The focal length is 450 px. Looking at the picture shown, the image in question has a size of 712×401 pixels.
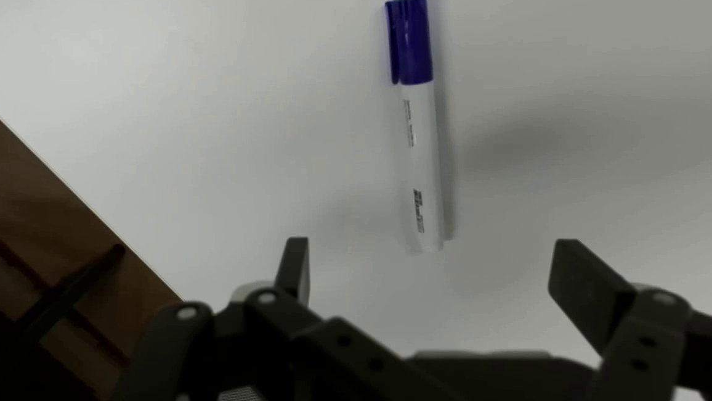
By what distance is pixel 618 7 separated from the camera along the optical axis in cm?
20.7

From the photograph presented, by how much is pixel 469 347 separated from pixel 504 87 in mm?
170

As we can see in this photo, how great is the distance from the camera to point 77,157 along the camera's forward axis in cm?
25.8

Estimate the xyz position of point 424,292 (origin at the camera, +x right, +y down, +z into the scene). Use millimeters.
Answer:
(43, 58, 284)

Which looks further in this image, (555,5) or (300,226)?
(300,226)

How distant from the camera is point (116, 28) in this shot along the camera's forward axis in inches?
8.86

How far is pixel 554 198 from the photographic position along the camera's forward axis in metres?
0.251

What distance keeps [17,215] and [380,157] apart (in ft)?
4.184

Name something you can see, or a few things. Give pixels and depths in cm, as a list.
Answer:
- marker (420, 156): 23.1 cm

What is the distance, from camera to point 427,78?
0.212 meters

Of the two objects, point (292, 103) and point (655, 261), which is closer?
point (292, 103)

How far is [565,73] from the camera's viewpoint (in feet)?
0.726

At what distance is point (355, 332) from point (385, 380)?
0.054ft

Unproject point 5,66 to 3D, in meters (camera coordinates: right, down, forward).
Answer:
(-0.187, -0.071, 0.237)

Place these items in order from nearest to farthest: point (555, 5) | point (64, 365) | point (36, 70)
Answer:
1. point (555, 5)
2. point (36, 70)
3. point (64, 365)

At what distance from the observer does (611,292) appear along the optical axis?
12.7 centimetres

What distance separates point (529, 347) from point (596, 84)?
171 millimetres

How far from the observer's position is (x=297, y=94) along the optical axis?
23.4 cm
